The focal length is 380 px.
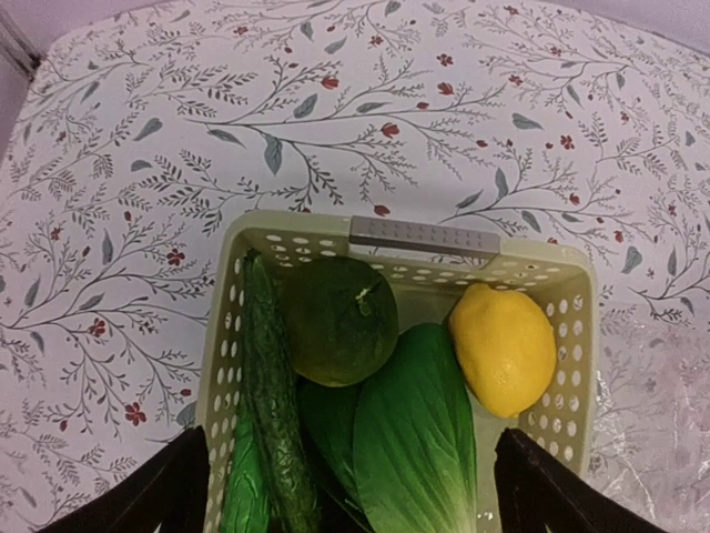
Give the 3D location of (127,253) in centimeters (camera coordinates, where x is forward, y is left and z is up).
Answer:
(27.3, 18.4, 0.6)

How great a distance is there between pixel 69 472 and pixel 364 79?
43.5 centimetres

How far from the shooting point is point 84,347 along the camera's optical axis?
0.826 ft

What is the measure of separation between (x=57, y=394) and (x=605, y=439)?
1.503 feet

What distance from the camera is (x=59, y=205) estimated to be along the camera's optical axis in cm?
28.4

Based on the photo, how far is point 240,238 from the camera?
193 mm

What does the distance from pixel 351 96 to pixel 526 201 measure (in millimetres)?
176

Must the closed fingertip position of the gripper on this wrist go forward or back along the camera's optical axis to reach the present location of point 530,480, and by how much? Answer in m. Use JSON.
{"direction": "back", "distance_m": 0.022}

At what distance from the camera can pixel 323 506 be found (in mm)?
188

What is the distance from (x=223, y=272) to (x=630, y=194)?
1.184ft

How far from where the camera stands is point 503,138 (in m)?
0.305

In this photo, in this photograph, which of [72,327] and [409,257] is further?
[72,327]

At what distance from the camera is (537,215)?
0.286 meters

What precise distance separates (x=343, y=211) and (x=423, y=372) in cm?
13.5

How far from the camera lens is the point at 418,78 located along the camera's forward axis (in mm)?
320

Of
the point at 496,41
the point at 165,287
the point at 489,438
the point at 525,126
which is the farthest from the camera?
the point at 496,41

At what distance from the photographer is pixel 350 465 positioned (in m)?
0.192

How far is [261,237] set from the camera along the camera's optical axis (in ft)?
0.648

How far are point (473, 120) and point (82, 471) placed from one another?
1.485 feet

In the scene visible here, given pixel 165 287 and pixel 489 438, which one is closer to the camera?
pixel 489 438

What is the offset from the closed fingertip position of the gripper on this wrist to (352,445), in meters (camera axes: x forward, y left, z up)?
(0.103, 0.000, -0.052)

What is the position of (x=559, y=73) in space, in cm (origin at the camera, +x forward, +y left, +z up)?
(33.1, -22.4, 20.2)

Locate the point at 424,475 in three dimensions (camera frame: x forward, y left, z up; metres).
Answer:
(0.183, -0.040, -0.118)

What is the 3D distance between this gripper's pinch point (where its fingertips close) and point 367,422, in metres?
0.112

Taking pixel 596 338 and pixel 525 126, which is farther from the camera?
pixel 525 126

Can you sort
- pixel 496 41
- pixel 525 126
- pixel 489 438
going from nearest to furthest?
1. pixel 489 438
2. pixel 525 126
3. pixel 496 41

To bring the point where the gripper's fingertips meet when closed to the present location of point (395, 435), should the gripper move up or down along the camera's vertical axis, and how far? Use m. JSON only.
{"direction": "down", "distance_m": 0.044}
